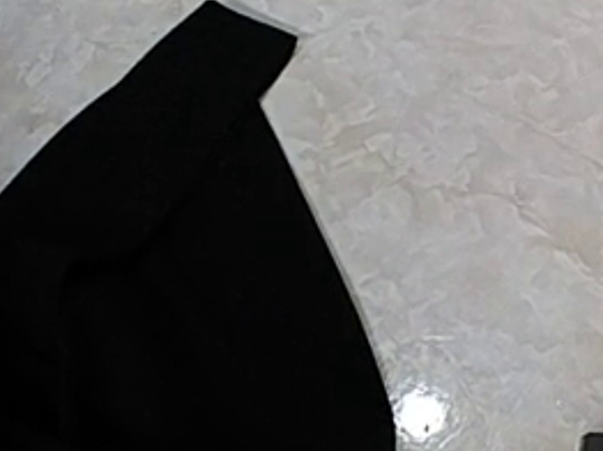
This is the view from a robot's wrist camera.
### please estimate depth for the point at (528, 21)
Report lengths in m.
About 0.359 meters

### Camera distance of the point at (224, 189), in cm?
About 35.3 centimeters

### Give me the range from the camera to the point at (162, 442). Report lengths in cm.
About 29.6 centimeters

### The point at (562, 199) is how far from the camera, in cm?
About 31.8 centimeters

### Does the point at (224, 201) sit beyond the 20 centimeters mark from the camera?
Yes

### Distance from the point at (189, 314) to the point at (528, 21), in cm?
About 20.8 centimeters

